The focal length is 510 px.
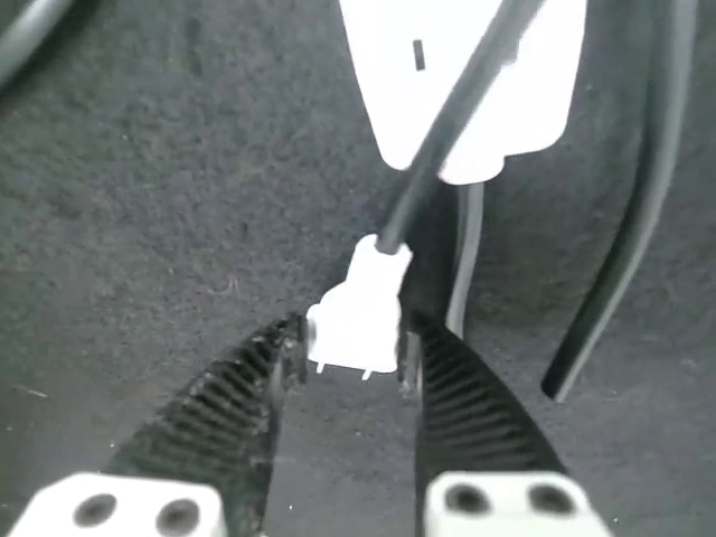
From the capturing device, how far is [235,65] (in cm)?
9.2

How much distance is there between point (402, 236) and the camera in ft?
0.349

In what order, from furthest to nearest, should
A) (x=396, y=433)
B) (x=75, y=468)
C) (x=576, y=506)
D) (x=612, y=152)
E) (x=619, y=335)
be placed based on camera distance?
(x=75, y=468) > (x=396, y=433) > (x=619, y=335) > (x=612, y=152) > (x=576, y=506)

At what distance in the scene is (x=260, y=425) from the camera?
9.3cm

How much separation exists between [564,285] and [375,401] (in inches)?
2.53

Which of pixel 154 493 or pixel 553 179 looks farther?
pixel 553 179

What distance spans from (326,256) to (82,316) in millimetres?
71

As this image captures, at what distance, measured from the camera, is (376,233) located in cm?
11.1

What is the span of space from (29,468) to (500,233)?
19.4cm

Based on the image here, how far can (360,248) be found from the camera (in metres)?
0.113

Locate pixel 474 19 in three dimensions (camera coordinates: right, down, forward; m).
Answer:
(0.018, -0.034, 0.073)

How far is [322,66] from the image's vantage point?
0.298 feet

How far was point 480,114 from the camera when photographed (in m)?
0.083

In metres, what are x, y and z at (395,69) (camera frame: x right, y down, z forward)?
(0.007, -0.030, 0.079)

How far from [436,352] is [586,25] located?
6.8 centimetres

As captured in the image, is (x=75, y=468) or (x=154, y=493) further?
(x=75, y=468)

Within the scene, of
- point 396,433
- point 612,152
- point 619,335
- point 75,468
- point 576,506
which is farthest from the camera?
point 75,468

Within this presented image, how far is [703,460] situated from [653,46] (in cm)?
13.5

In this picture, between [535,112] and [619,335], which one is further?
[619,335]

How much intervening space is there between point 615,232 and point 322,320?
0.067 meters

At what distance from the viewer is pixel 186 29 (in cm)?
8.9

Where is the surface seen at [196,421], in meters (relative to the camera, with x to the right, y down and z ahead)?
(-0.028, 0.029, 0.093)

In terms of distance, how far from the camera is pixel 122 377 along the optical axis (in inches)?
6.02
